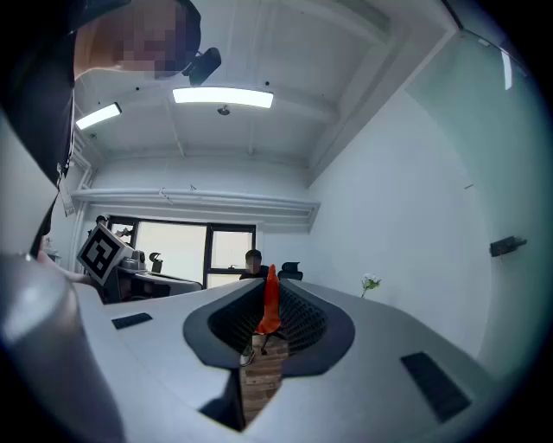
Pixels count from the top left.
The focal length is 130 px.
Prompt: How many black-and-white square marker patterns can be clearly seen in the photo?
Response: There is one black-and-white square marker.

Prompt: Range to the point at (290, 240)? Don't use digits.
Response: eight feet

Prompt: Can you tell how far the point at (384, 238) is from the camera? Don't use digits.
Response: three feet

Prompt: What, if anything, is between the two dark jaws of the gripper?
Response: A slim orange object is between the gripper's dark jaws.

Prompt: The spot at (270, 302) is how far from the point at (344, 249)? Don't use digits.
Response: six feet

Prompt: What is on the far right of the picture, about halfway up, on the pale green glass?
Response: A dark door handle or lock

